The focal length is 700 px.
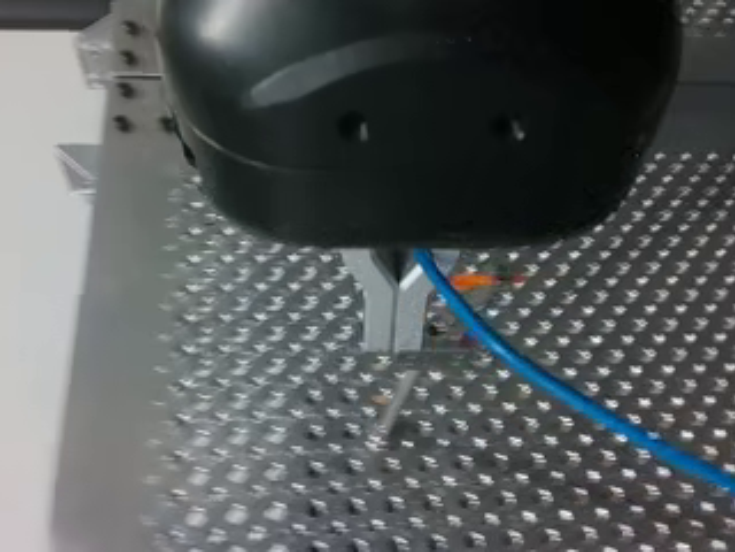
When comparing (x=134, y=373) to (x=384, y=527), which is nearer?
(x=384, y=527)

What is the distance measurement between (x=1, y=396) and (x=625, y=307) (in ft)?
1.21

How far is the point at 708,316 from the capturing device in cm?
44.1

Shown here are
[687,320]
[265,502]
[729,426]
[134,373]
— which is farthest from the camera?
[687,320]

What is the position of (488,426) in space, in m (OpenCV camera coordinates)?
(0.068, 0.085, 0.394)

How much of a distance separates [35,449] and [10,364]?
0.05 metres

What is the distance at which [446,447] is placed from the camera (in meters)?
0.38

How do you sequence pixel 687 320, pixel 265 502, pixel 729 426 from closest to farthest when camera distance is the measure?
pixel 265 502, pixel 729 426, pixel 687 320

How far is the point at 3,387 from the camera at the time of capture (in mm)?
380

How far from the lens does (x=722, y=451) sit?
398mm

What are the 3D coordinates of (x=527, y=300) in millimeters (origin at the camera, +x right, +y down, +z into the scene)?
(98, 15, 432)

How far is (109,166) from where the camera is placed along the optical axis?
445 mm

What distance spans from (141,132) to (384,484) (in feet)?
0.91

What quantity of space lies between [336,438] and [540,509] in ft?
0.37

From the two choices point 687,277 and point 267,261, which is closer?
point 267,261

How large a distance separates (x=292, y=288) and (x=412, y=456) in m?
0.12

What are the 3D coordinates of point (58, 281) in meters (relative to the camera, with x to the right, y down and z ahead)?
(-0.187, 0.003, 0.416)

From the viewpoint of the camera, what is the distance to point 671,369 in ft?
1.38

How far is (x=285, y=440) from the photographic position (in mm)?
370

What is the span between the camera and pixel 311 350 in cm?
39.7

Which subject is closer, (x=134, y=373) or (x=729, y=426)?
(x=134, y=373)

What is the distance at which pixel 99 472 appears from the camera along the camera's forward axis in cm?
35.0

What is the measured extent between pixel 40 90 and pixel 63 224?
0.13m
